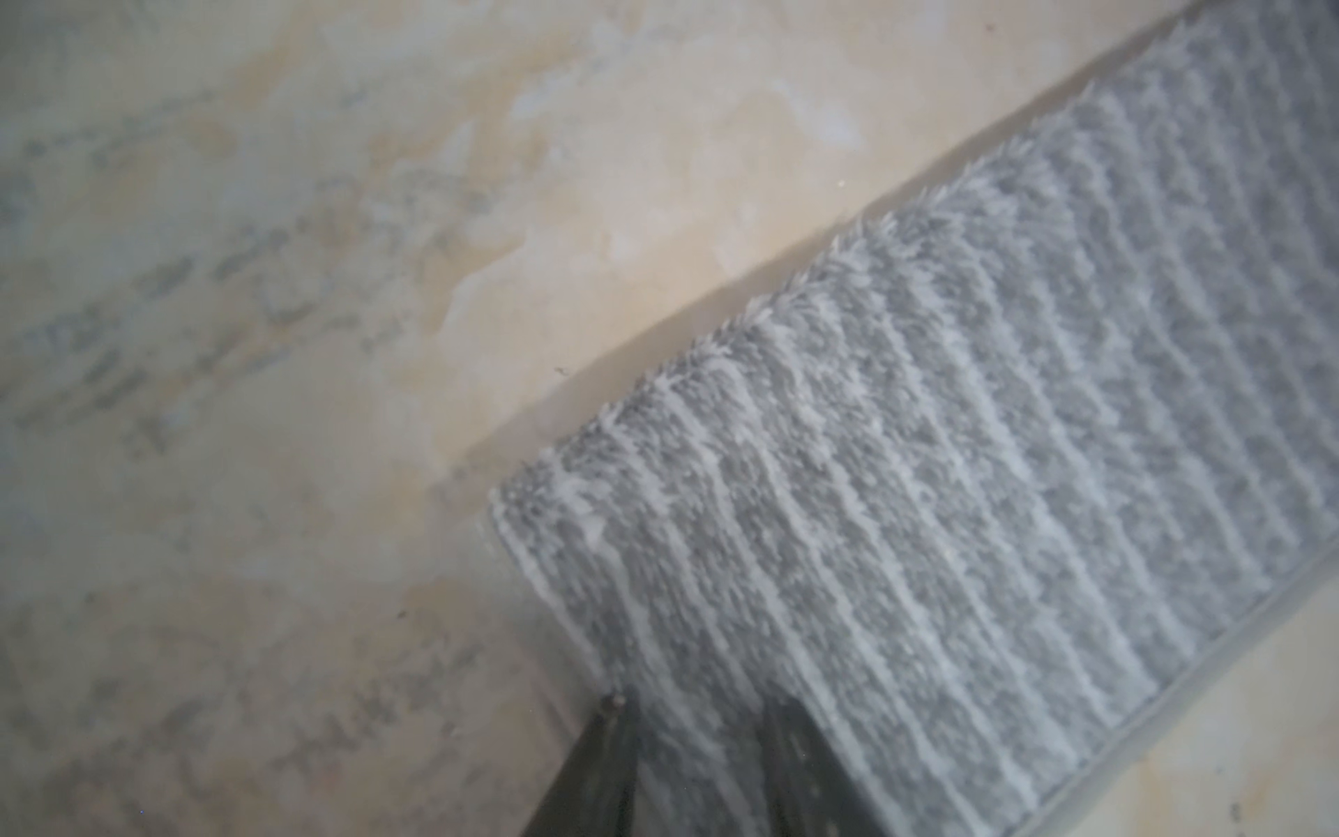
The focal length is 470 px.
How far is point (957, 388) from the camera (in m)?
0.098
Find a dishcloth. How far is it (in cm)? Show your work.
Location: (943, 506)
Opposite edges: (861, 223), (1189, 671)
Apparent size = sqrt((1189 - 861)^2 + (671 - 223)^2) = 555 px
Actual size ≈ 12.0 cm
Distance from the camera = focal length * actual size / apparent size = 470 * 12.0 / 555 = 10.2 cm
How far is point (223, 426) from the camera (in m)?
0.089
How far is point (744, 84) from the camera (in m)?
0.107
